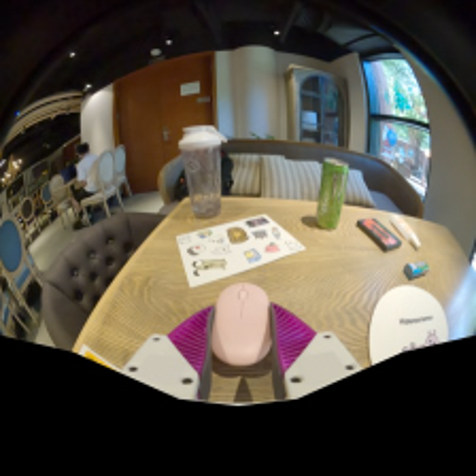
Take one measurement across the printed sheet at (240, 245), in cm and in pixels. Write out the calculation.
Actual size ≈ 21.5 cm
Edge pixels: (182, 262), (287, 232)
Size in pixels = √((287 − 182)² + (262 − 232)²) = 109 px
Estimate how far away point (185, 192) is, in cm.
109.4
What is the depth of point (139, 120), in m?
2.322
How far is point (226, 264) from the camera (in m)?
0.308
